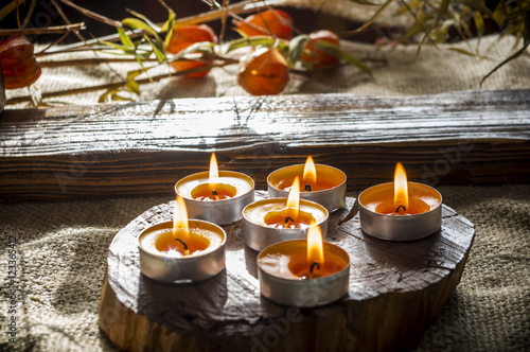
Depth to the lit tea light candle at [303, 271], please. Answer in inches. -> 14 inches.
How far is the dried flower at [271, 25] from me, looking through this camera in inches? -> 26 inches.
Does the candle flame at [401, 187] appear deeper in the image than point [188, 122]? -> No.
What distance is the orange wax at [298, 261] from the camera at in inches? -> 14 inches.
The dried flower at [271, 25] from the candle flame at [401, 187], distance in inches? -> 12 inches.
